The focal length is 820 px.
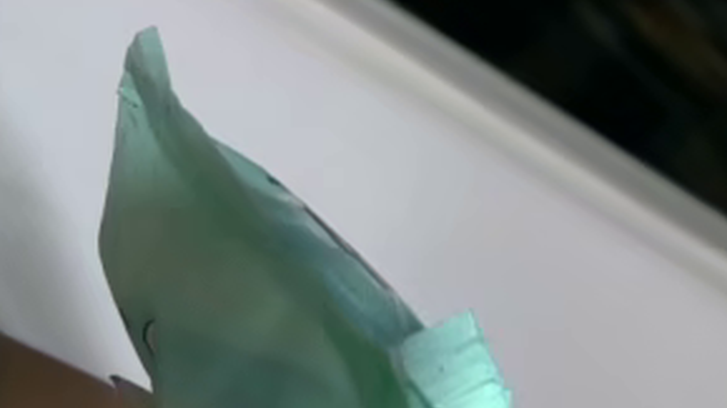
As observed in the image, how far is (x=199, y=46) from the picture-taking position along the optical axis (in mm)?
479

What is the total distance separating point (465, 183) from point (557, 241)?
0.245 ft

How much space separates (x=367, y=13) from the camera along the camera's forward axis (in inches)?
19.17

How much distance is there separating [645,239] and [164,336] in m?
0.493

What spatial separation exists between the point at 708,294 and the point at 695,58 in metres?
0.429

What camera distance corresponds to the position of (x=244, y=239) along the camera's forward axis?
0.090 m

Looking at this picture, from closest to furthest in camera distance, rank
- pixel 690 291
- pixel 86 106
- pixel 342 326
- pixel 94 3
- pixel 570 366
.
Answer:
1. pixel 342 326
2. pixel 94 3
3. pixel 86 106
4. pixel 690 291
5. pixel 570 366

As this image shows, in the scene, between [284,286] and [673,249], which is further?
[673,249]

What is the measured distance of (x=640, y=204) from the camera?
1.744 ft

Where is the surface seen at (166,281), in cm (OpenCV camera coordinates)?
(-2.2, 0.9, 9.1)

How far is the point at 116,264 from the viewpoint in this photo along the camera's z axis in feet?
0.318

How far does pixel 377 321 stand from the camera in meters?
0.084

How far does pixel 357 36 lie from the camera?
48.0 centimetres

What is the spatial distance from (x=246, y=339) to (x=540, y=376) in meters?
0.552

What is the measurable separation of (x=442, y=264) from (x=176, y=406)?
1.564 feet

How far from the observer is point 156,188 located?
95 millimetres

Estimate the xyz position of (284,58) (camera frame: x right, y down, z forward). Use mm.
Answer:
(-47, -85, 481)

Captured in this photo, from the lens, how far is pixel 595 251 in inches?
21.19

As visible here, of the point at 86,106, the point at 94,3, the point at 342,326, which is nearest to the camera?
the point at 342,326

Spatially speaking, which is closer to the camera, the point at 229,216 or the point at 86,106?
the point at 229,216

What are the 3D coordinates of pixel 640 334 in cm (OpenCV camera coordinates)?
(19.2, 9.1, 57.4)

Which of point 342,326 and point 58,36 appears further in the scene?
point 58,36

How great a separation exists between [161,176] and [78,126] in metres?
0.455
